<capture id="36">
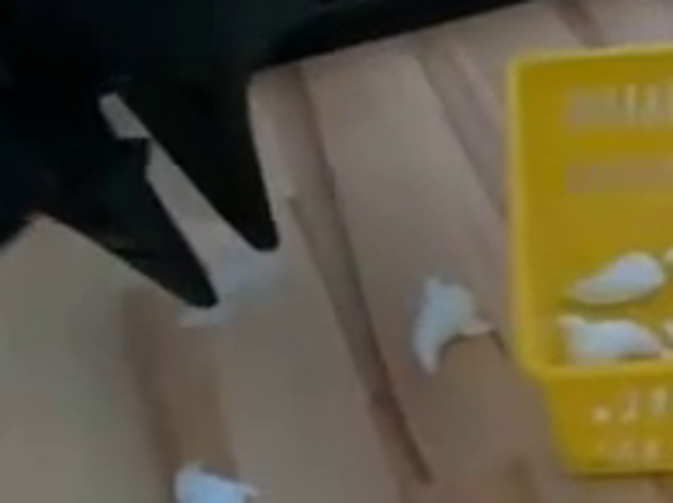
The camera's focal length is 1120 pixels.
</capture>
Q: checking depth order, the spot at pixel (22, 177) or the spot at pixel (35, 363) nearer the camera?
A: The spot at pixel (22, 177).
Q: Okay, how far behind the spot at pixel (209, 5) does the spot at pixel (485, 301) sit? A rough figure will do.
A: 9 cm.
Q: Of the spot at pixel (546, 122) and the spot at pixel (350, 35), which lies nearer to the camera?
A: The spot at pixel (546, 122).
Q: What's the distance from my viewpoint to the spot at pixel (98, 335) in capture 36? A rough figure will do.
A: 40 cm.
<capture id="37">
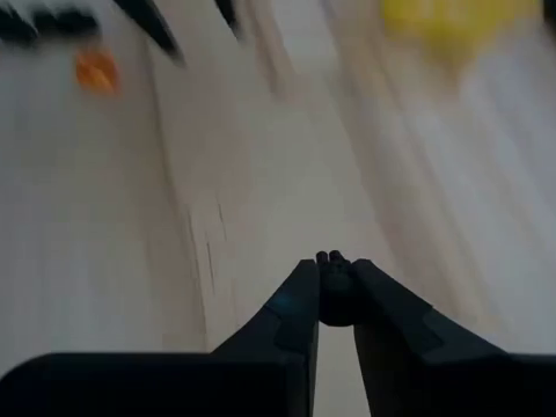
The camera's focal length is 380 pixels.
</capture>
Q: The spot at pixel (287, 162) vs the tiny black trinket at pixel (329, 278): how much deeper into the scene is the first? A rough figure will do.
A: 13 cm.
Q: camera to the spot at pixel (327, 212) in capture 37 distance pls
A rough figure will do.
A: 22 cm.
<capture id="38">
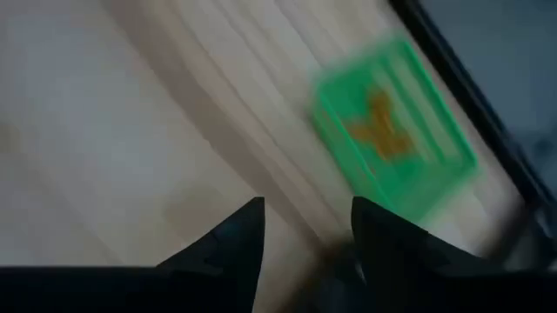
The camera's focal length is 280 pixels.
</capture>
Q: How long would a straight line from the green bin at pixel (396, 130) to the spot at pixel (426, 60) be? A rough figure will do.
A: 11 cm.
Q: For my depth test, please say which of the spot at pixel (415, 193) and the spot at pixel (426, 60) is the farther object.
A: The spot at pixel (426, 60).
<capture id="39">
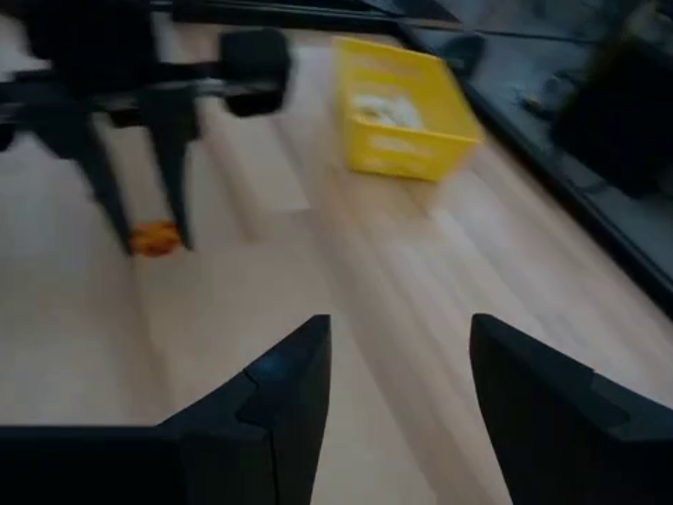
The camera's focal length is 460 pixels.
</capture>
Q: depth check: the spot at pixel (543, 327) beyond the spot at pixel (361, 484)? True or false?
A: True.
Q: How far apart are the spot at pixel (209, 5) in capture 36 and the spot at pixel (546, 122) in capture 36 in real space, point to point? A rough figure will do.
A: 14 cm.
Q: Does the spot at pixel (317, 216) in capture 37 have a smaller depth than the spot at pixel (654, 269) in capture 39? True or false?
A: True.
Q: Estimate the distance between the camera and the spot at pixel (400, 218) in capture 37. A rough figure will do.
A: 23 cm.
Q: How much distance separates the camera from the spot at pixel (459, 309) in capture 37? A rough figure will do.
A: 21 cm.
